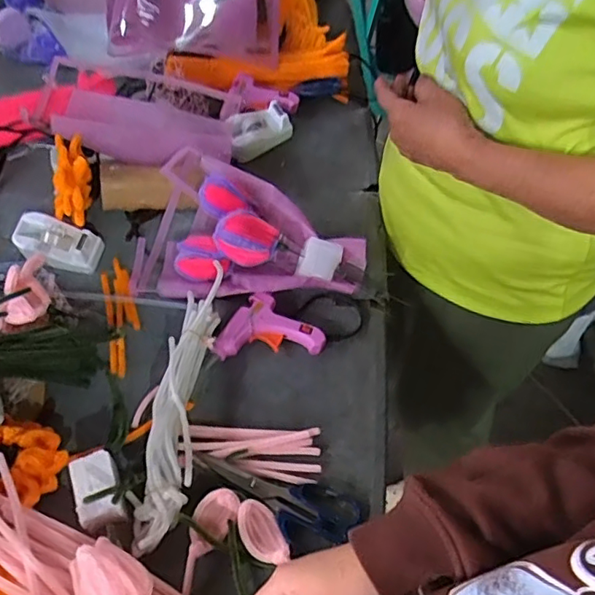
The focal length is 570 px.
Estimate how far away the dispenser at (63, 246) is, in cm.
71.5
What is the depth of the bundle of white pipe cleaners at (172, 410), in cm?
60.6
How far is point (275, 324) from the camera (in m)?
0.662
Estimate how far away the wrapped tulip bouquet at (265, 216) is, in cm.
71.2
